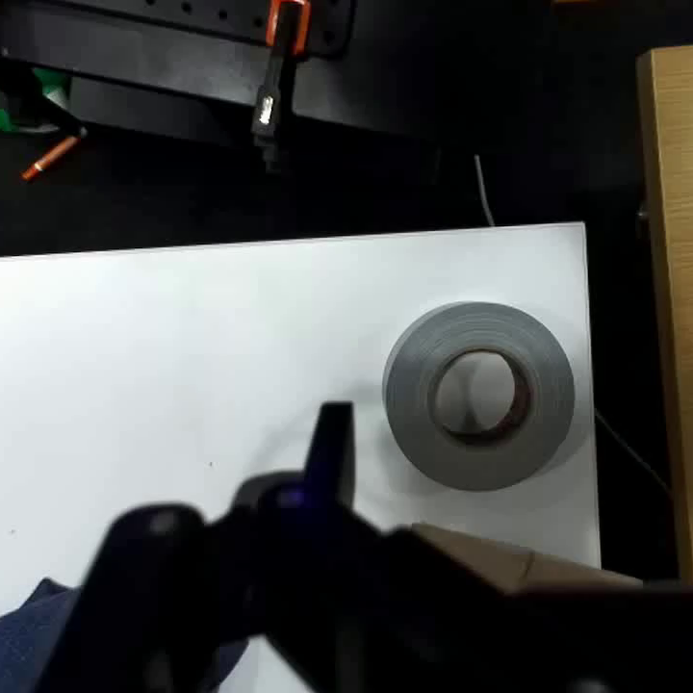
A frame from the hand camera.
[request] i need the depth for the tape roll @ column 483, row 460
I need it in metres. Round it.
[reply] About 0.57 metres
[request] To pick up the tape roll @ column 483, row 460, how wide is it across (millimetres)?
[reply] About 154 millimetres
